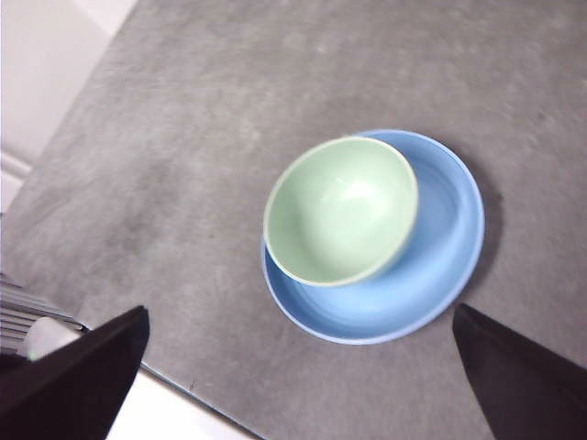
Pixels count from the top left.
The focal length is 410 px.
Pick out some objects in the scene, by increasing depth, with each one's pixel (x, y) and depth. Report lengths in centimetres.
- blue plate: [443, 251]; 33.9 cm
- light green bowl: [344, 211]; 39.8 cm

